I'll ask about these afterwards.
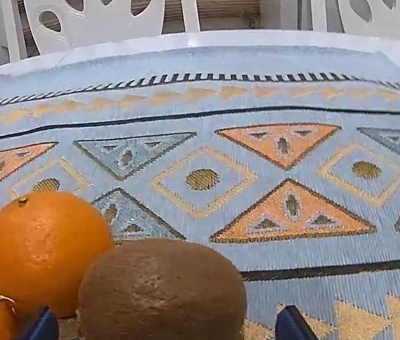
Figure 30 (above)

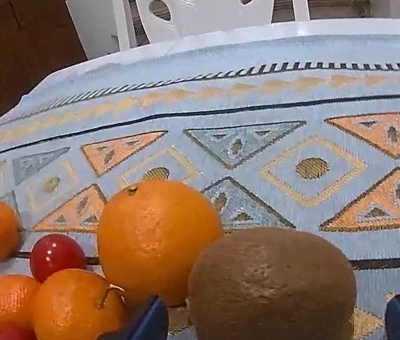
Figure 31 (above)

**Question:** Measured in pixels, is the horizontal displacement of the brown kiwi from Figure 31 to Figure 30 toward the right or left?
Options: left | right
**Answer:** left

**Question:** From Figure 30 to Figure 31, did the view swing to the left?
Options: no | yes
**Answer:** yes

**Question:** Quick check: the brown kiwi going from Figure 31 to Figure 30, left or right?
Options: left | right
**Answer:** left

